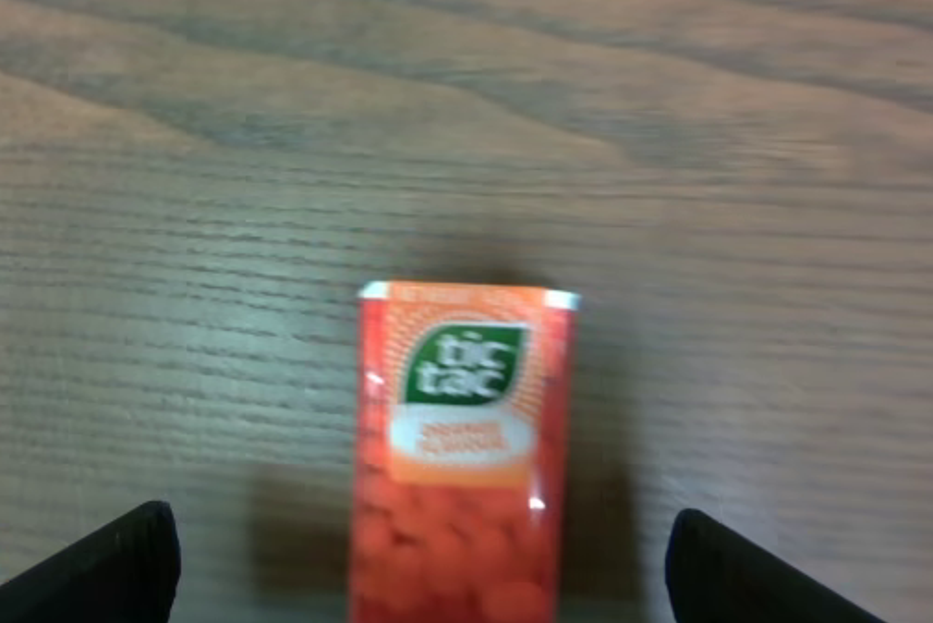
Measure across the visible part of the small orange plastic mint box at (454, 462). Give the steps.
Real size ≈ 3.6 cm
Endpoints: (356, 456), (563, 469)
Size in the image = √((563 - 356)² + (469 - 456)²) = 207 px
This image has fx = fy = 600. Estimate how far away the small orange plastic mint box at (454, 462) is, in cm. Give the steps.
Depth = focal length · real size / size in the image = 600 · 3.6 / 207 = 10.4 cm
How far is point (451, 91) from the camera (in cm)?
12.1
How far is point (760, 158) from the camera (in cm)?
11.9
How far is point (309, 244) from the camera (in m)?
0.121
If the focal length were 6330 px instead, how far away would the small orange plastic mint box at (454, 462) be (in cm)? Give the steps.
Depth = focal length · real size / size in the image = 6330 · 3.6 / 207 = 110.1 cm
